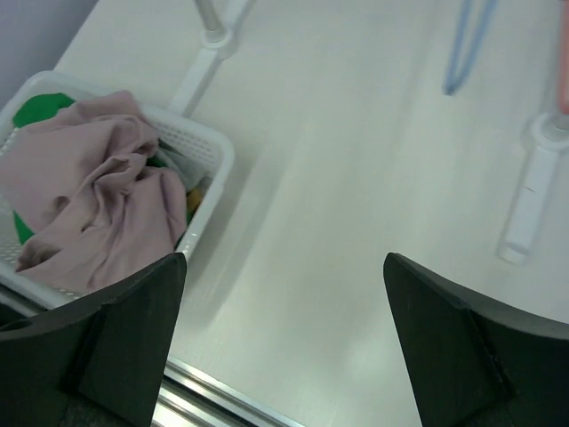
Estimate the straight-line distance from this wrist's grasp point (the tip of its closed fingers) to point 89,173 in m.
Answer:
0.302

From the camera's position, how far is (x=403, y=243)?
0.460 metres

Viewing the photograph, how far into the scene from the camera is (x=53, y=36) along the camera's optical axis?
2.158 feet

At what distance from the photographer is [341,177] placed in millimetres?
498

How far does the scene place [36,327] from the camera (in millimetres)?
75

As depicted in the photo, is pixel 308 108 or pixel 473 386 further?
pixel 308 108

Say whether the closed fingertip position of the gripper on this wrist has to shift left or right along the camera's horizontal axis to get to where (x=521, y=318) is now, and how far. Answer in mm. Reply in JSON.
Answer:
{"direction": "right", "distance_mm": 57}

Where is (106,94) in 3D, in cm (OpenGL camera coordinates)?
(-24.4, 16.5, -46.3)

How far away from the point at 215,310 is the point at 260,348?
78 millimetres

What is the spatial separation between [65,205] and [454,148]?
49.2 centimetres

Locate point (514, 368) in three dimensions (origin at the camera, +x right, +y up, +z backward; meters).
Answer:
(0.043, -0.029, -0.065)

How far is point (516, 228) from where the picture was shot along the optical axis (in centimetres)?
42.6

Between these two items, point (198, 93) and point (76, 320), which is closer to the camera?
point (76, 320)

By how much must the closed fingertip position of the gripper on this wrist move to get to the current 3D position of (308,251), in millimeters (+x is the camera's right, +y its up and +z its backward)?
(30, -27, -326)

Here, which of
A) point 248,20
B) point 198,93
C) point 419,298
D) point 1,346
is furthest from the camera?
point 248,20

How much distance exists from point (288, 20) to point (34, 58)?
0.478 m

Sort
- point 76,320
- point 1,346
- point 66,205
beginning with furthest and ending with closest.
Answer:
point 66,205 → point 76,320 → point 1,346

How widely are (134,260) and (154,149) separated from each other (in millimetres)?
139

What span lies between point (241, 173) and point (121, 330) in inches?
17.30

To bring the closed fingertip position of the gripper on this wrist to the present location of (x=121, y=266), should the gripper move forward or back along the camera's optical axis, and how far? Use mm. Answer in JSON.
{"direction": "forward", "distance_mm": 230}

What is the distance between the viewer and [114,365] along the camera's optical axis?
90mm

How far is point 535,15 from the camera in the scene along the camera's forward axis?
1.727ft

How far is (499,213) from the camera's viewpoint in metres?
0.453

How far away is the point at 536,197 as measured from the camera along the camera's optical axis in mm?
433

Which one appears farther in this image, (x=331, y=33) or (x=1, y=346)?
(x=331, y=33)

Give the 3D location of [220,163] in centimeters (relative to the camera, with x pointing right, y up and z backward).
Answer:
(-8.4, 6.8, -43.8)

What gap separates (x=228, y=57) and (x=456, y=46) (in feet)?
1.192
